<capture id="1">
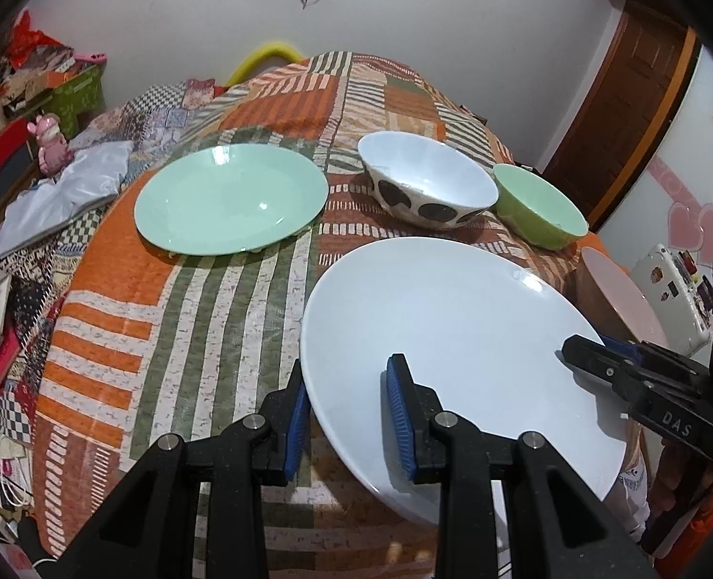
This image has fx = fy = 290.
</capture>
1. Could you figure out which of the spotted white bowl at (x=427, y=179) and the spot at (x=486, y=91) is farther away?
spot at (x=486, y=91)
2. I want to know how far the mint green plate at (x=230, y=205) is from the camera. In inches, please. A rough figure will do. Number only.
9
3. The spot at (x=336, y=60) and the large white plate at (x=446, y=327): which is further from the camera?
spot at (x=336, y=60)
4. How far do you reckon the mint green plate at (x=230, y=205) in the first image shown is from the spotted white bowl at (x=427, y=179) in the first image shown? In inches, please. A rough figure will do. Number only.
8
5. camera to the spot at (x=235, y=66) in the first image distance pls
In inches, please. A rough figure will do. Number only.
42
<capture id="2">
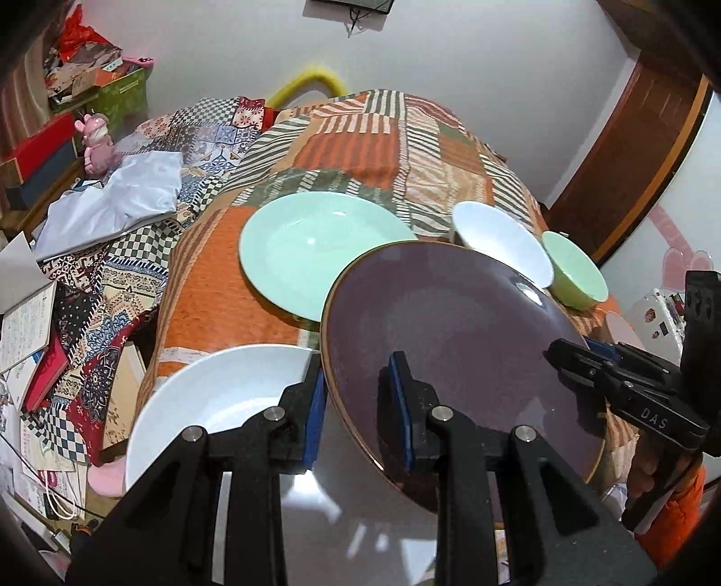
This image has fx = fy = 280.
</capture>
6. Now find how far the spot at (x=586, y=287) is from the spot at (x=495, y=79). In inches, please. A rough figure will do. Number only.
63
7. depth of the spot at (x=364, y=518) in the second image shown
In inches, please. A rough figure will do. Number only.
5
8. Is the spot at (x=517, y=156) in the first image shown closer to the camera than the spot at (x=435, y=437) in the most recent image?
No.
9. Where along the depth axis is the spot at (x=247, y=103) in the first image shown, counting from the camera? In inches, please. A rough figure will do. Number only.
16
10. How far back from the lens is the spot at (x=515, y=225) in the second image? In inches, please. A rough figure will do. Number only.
13
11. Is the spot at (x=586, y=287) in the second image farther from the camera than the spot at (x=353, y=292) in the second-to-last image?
Yes.
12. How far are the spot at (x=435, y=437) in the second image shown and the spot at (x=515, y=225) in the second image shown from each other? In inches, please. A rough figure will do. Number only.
13
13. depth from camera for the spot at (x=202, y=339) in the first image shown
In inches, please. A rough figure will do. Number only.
6
